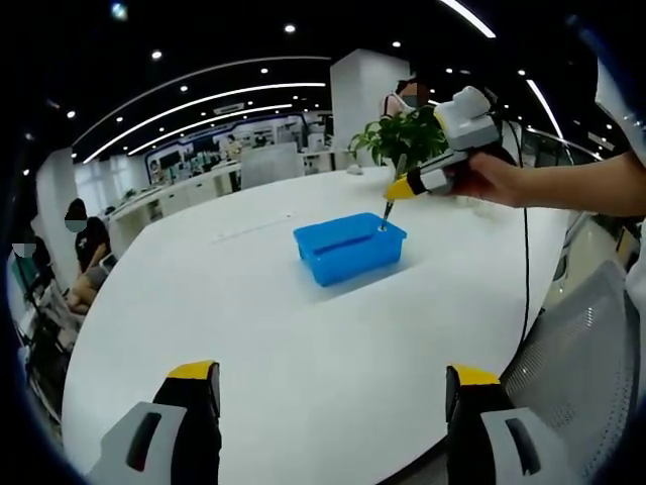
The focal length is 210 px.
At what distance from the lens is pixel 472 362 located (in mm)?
192

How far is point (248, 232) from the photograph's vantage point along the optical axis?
526 mm

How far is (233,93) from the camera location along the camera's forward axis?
283.4 centimetres

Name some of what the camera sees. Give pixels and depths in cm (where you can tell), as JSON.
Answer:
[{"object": "potted plant", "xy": [404, 136], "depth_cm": 56.4}, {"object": "blue container", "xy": [347, 247]}]

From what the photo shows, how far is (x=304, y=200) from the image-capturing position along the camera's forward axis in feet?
2.341

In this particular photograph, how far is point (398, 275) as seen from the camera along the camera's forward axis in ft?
1.122

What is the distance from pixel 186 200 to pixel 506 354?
8.798 ft

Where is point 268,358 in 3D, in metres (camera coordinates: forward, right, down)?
(0.228, -0.077, 0.115)

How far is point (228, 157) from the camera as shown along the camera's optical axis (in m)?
3.841

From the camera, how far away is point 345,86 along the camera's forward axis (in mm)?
2201

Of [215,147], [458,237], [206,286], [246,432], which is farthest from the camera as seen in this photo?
[215,147]

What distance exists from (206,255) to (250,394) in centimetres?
37.3

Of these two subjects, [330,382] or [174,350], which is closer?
[330,382]

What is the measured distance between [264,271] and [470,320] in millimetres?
348

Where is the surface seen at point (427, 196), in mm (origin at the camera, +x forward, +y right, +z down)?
(699, 341, -235)

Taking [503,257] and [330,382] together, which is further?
[503,257]

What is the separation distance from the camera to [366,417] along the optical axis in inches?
6.41

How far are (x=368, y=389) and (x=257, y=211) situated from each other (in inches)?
24.72
